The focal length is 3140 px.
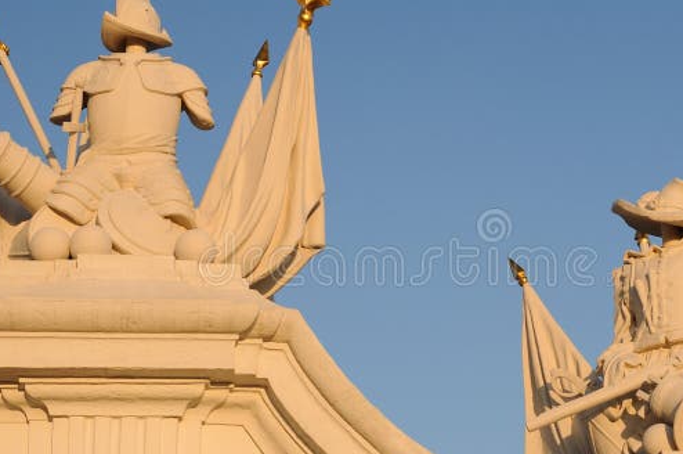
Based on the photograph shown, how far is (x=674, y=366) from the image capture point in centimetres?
1952

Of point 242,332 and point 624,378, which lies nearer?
point 242,332

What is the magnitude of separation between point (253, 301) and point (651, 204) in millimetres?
4855

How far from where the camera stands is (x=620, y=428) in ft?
65.9

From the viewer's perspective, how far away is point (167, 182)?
1861 cm

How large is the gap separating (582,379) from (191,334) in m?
5.67

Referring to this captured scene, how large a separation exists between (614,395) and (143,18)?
3788 millimetres

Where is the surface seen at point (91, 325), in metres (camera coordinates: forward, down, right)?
(16.45, 0.52, -1.30)

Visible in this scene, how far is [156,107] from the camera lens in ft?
63.3

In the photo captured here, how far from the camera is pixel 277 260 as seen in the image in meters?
18.9

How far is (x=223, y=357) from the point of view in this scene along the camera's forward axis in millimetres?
16607

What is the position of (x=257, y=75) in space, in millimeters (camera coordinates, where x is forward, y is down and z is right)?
(21133, -1017, -562)

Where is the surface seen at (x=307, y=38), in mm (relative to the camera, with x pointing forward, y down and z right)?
(19376, -1163, -209)

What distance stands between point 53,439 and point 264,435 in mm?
1187

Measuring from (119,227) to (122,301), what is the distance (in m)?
1.36

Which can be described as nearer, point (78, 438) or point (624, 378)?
point (78, 438)

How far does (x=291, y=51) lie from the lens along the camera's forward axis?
19.4 meters

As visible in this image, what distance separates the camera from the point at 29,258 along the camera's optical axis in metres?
18.2

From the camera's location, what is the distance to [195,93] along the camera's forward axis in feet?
64.2

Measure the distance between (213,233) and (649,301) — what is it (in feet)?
10.8
